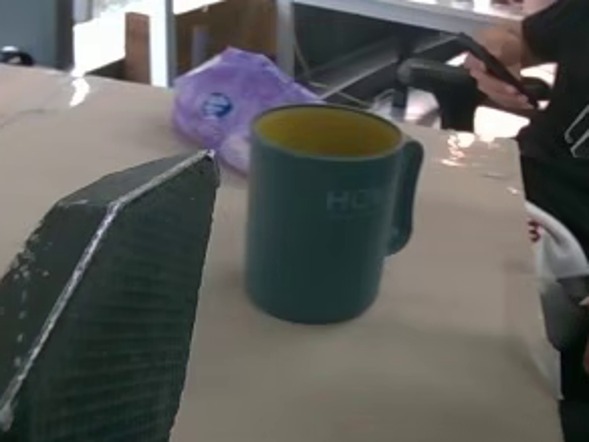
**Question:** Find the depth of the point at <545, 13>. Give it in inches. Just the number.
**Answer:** 44.8

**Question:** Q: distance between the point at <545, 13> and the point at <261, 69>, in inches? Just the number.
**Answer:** 28.6

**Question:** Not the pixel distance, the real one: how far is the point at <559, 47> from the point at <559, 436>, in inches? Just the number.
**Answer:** 33.8

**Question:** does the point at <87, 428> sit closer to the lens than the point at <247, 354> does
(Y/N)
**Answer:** Y

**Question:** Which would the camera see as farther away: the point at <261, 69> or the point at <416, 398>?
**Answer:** point at <261, 69>

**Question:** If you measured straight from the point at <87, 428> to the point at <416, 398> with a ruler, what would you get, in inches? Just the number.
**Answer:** 12.2

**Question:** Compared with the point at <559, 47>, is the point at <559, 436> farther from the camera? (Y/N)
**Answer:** N

